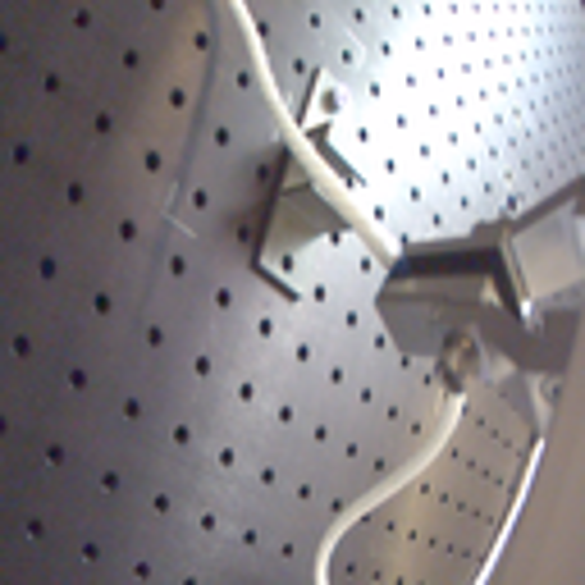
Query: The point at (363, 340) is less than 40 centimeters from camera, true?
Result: yes
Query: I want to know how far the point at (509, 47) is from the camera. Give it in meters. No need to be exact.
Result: It's 0.36 meters away.
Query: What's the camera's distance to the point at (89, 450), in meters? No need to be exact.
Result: The point at (89, 450) sits about 0.17 meters away.
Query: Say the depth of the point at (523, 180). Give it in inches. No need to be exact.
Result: 15 inches.
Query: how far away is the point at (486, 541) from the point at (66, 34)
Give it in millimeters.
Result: Straight line: 378 millimeters.
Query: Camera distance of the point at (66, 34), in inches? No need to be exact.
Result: Estimated at 6 inches.
